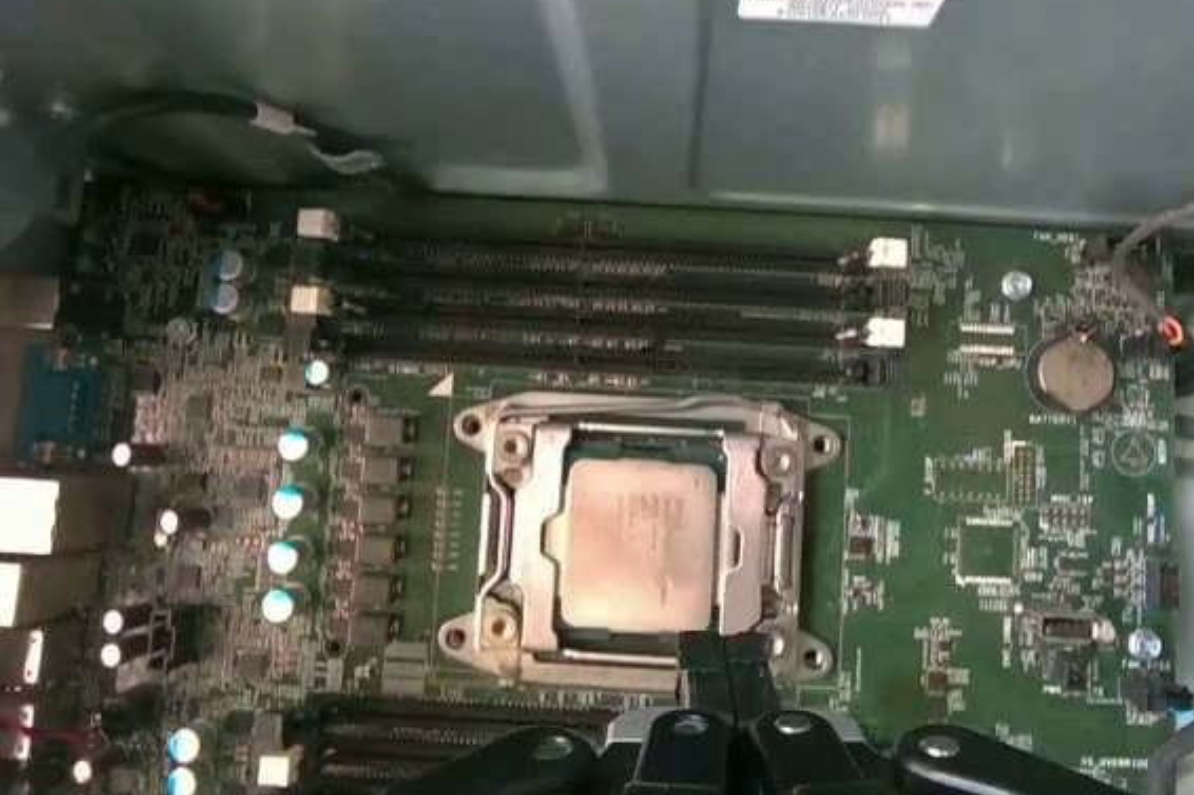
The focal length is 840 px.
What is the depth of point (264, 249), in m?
0.230
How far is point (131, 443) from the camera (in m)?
0.213
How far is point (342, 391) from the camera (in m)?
0.225
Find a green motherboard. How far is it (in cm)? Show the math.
Position in the image: (973, 572)
Endpoints: (138, 511), (1169, 511)
Size in pixels = 1169 - 138 = 1031 px
Real size ≈ 27.6 cm
Depth = focal length × real size / size in pixels = 840 × 27.6 / 1031 = 22.5 cm
